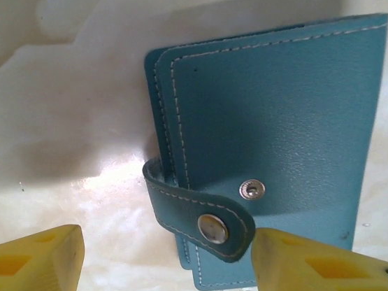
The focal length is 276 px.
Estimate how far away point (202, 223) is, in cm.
8.2
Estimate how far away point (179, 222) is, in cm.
9.1
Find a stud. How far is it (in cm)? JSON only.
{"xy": [252, 190], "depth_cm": 9.9}
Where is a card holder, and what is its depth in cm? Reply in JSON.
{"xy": [276, 124], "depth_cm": 9.0}
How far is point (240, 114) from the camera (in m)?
0.088
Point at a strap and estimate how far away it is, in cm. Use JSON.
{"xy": [185, 210], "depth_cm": 8.7}
